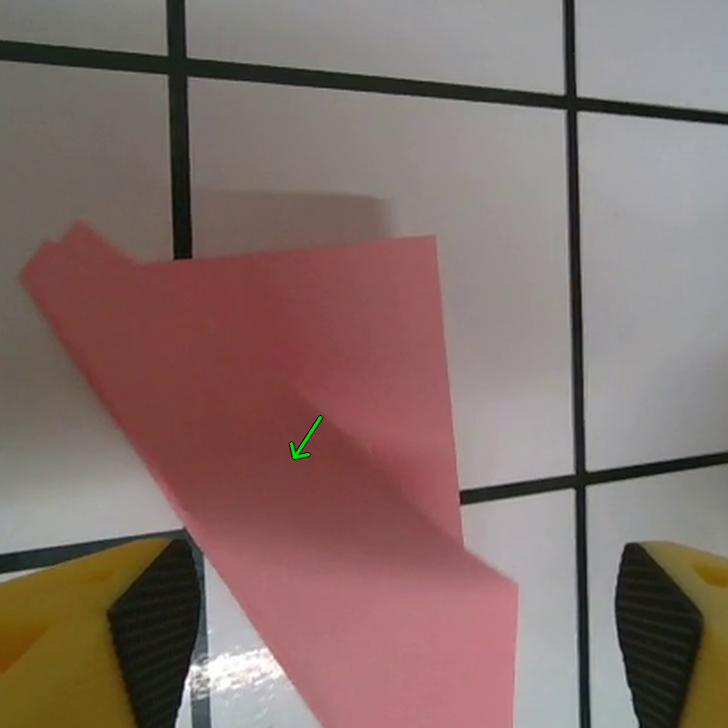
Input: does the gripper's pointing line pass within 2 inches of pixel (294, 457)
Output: yes
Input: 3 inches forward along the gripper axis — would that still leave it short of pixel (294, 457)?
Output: no
